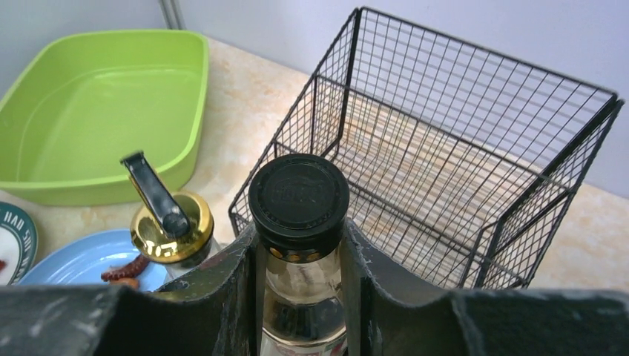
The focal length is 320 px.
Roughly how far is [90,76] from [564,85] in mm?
791

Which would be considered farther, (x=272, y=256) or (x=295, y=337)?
(x=295, y=337)

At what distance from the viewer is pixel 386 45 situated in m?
0.536

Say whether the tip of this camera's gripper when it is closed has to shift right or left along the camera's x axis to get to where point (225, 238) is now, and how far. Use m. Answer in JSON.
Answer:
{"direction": "left", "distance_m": 0.116}

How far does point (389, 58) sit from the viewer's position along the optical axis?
21.58 inches

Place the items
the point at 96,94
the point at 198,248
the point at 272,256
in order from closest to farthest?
the point at 272,256 < the point at 198,248 < the point at 96,94

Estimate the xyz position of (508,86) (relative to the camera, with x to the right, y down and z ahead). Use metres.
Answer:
(0.292, -0.142, 0.479)

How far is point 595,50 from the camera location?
1.312 ft

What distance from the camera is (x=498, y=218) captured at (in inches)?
17.30

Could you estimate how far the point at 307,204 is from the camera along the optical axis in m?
0.097

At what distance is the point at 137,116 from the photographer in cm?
55.7

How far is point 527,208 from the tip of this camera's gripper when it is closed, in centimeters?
31.6

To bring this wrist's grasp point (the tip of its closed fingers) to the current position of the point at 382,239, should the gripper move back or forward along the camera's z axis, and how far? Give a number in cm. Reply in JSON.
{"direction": "forward", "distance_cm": 28.8}

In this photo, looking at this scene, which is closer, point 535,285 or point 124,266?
point 124,266

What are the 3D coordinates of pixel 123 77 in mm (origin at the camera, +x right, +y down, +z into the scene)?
(-373, -200, 619)

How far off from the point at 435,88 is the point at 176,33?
0.477m

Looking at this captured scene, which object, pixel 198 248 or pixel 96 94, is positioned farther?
pixel 96 94

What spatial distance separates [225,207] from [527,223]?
370 millimetres

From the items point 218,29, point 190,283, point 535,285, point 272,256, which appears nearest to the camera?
point 190,283

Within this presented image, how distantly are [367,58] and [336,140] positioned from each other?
17.4 centimetres

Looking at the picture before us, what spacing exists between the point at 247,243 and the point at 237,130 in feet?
1.547

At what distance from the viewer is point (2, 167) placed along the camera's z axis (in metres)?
0.425

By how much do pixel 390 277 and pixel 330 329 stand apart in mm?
84

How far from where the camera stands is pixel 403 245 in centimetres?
43.3

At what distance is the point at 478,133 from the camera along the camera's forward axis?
0.556m

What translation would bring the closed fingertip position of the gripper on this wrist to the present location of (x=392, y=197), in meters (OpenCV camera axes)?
(0.120, 0.005, 0.330)

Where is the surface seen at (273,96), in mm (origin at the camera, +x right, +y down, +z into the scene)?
(-79, -159, 612)
